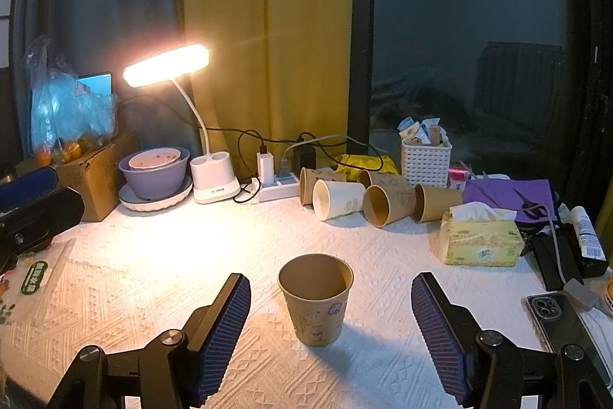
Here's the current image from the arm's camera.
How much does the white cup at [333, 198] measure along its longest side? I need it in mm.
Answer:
Estimated 90 millimeters.
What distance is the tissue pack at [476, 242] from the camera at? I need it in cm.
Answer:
Roughly 39.6 centimeters.
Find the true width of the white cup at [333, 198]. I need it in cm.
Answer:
The white cup at [333, 198]: about 6.0 centimeters.
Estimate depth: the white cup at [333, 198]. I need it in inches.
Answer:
I'd estimate 20.4 inches.
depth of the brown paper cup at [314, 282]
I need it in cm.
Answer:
Close to 32.2 centimeters.
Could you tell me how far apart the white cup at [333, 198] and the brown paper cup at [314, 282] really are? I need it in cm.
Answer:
About 21.7 centimeters apart.
